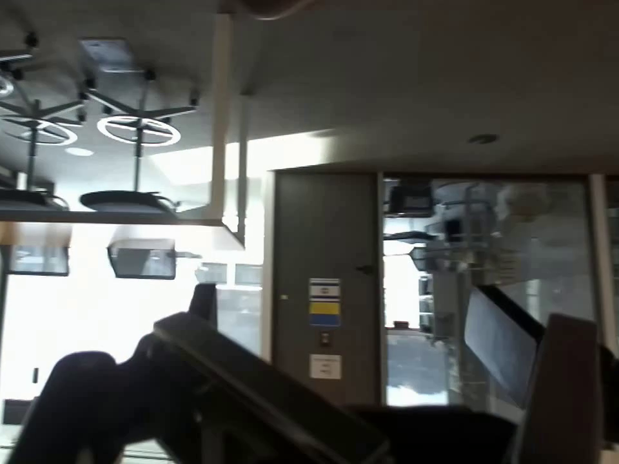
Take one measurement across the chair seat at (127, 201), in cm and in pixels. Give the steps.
Real size ≈ 51.4 cm
Edges: (79, 200), (163, 203)
Apparent size = √((163 - 79)² + (203 - 200)²) = 84 px
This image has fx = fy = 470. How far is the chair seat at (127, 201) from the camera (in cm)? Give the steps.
Depth = focal length · real size / apparent size = 470 · 51.4 / 84 = 287.6 cm
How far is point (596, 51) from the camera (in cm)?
245.5
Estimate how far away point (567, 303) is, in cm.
485.9
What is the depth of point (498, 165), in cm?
451.5
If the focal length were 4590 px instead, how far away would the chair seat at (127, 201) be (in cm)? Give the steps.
Depth = focal length · real size / apparent size = 4590 · 51.4 / 84 = 2808.6 cm
